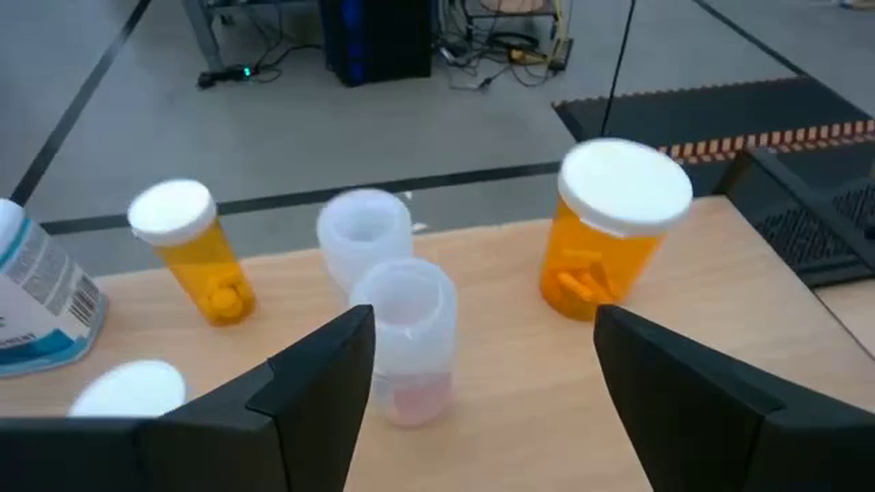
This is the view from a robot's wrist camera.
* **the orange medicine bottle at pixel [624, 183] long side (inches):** 2.9
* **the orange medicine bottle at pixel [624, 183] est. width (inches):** 1.5
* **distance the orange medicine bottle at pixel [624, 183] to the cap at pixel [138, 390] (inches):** 6.0
